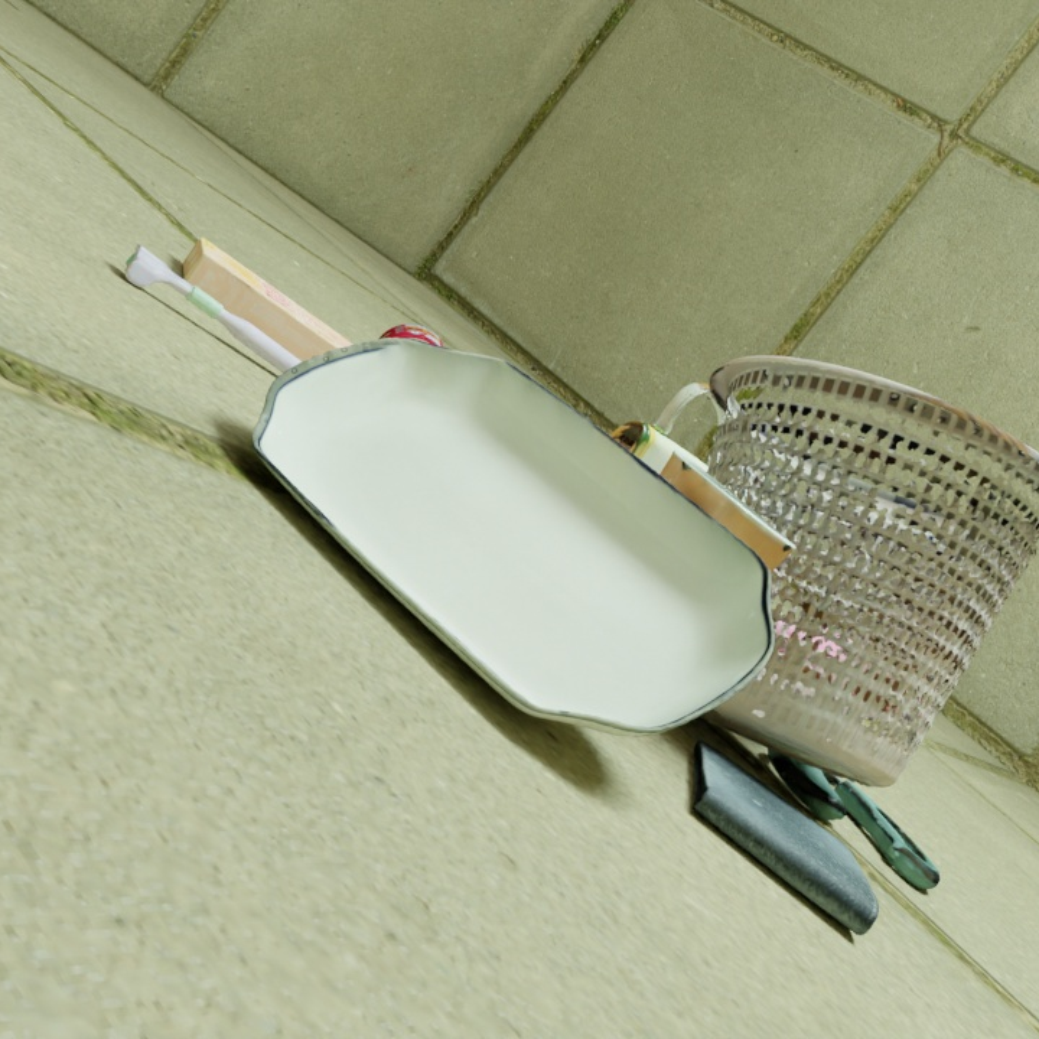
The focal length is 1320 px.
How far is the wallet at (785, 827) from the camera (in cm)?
65.2
